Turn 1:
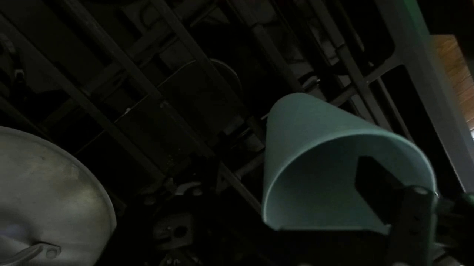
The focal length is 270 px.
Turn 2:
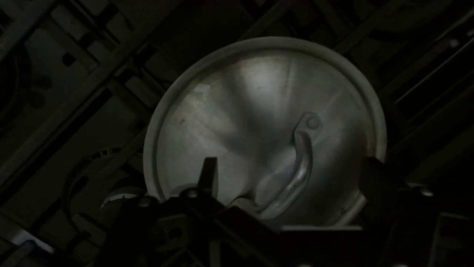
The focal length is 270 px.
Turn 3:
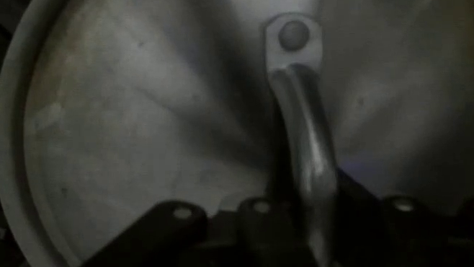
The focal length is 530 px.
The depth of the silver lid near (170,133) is 180 millimeters.
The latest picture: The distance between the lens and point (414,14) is 172 millimeters.
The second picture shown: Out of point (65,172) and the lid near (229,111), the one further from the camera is point (65,172).
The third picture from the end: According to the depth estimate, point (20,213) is 255 millimeters from the camera.
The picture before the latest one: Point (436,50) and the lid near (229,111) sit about 170 millimeters from each other.
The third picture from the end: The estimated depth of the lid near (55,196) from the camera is 256 millimeters.
